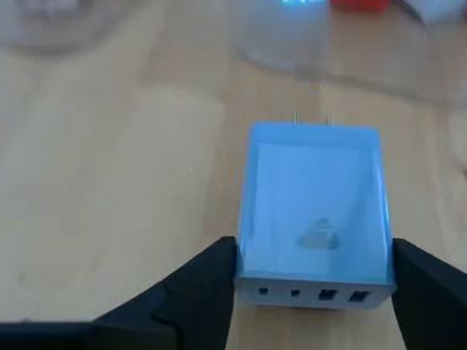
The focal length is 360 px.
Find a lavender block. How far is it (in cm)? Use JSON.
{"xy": [315, 215], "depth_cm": 10.7}
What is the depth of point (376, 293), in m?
0.101
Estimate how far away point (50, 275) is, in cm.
12.9
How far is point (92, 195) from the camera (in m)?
0.149
